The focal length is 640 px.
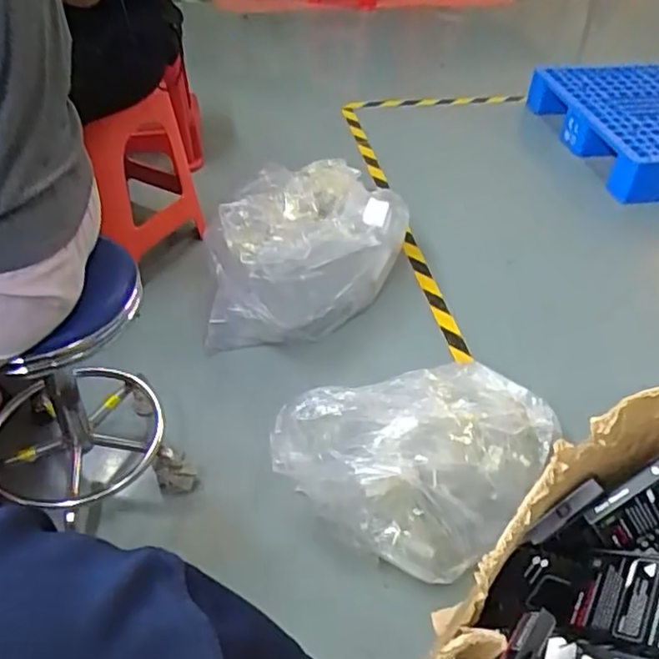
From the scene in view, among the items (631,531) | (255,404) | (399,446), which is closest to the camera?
(631,531)

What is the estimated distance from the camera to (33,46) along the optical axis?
2.221ft

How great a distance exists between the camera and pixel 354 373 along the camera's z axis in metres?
1.453

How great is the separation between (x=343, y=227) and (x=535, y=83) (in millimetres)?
1199

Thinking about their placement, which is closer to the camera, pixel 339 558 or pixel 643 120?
pixel 339 558

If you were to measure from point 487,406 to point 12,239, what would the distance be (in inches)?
31.18

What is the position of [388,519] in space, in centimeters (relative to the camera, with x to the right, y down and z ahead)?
(9.6, 31.0, 104.9)

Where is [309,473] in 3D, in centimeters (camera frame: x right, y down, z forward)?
(-3.3, 23.9, 106.8)

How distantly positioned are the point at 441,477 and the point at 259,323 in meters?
0.566

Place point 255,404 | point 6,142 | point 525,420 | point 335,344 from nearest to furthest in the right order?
point 6,142 < point 525,420 < point 255,404 < point 335,344

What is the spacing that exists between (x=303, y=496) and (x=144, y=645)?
3.528 feet

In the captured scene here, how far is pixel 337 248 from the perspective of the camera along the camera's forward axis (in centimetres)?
142.5

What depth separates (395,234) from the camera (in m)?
1.508

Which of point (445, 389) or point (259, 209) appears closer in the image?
point (445, 389)

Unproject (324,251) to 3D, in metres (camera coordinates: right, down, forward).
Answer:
(-0.010, -0.171, 1.405)

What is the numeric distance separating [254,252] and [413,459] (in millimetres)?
554

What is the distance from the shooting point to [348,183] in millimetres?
1585

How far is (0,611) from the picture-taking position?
0.141 metres

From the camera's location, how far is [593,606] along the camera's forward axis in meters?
0.567

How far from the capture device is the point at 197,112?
6.957 ft

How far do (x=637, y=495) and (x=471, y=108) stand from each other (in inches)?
85.31

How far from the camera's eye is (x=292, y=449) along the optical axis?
3.620 ft

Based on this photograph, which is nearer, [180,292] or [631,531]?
[631,531]
